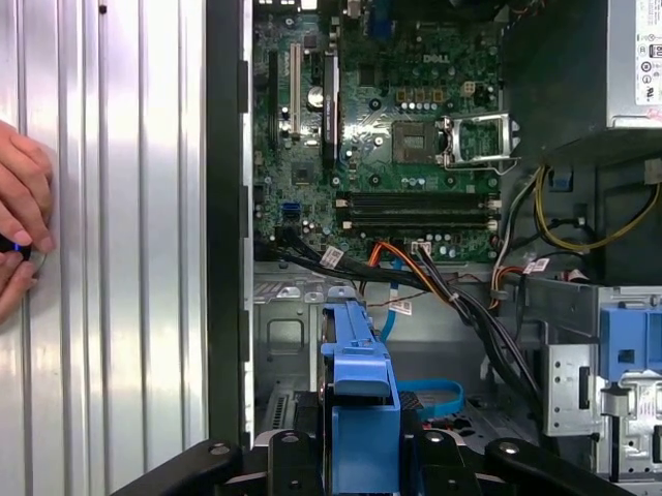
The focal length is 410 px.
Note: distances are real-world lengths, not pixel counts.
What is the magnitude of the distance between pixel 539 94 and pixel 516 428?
0.298m

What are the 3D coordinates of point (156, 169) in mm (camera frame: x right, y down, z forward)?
(-176, -85, 418)

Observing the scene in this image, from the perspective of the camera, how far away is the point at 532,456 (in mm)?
104

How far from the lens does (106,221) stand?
41.6cm

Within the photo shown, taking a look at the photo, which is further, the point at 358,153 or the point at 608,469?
the point at 358,153

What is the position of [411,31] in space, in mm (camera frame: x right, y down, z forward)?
(82, -220, 404)

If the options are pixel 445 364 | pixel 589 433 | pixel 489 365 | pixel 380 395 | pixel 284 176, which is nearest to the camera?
pixel 380 395

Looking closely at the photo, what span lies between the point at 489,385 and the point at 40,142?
1.723 ft

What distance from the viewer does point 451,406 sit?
248mm

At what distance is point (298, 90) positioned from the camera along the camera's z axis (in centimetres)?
39.0

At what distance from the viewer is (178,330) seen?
0.420 metres

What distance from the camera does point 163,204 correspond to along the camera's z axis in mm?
418

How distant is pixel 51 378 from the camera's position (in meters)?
0.416

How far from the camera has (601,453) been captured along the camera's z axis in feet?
0.890

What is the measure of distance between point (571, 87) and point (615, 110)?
0.156 feet

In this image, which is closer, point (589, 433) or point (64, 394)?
point (589, 433)

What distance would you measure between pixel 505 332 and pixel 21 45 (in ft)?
1.764

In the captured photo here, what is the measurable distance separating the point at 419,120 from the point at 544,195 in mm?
152

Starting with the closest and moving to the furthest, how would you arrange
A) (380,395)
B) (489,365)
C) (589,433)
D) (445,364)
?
(380,395) < (589,433) < (489,365) < (445,364)

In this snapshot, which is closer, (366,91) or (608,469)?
(608,469)

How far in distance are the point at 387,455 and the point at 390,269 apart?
0.797 feet

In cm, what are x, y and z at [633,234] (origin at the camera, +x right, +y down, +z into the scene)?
(27.8, -1.7, 37.0)

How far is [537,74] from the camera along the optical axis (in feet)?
1.157
